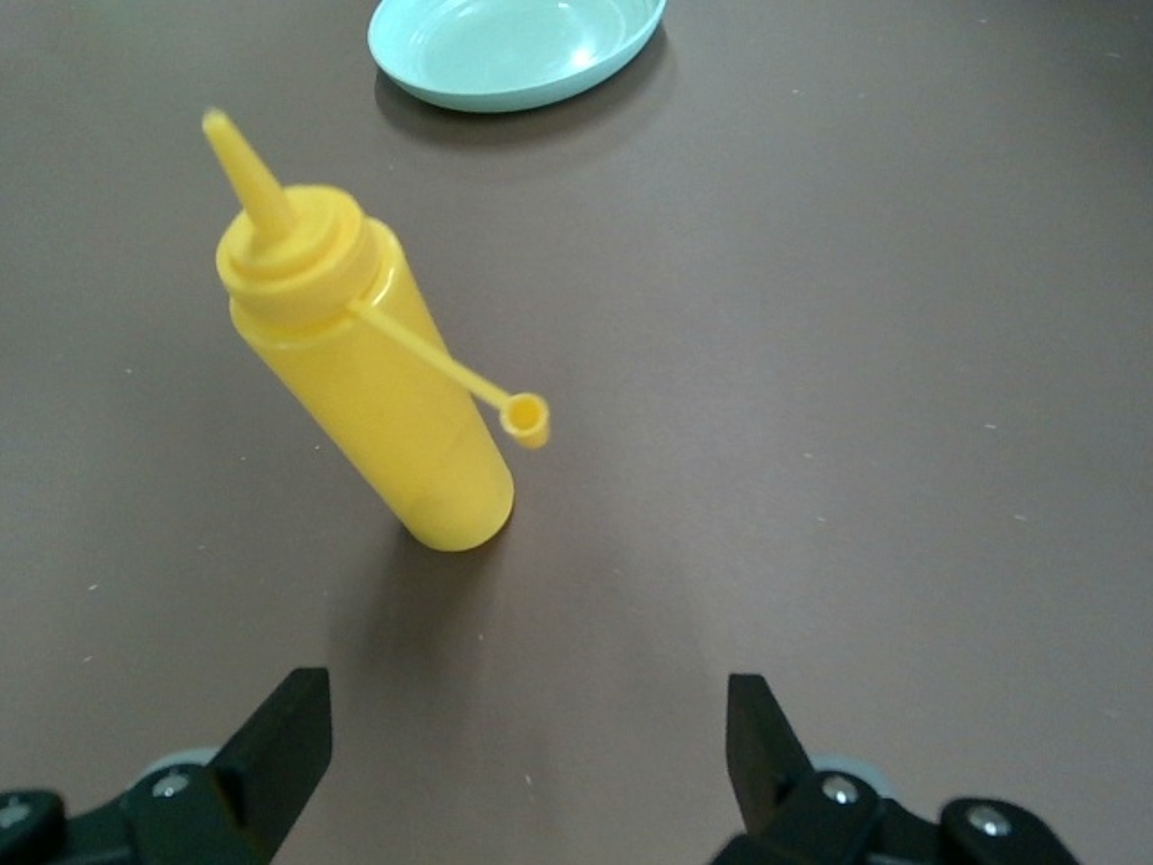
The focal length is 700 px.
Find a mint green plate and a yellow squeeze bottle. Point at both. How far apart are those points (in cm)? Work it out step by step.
Mint green plate: pixel (465, 54), depth ≈ 46.3 cm
Yellow squeeze bottle: pixel (330, 307), depth ≈ 16.7 cm
Difference across the image ≈ 22.4 cm
Depth difference = 46.3 - 16.7 = 29.6 cm
Straight-line distance = sqrt(difference across the image^2 + depth difference^2) = sqrt(22.4^2 + 29.6^2) = 37.1 cm
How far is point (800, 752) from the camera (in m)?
0.117
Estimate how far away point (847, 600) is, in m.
0.252
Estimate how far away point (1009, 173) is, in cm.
34.7
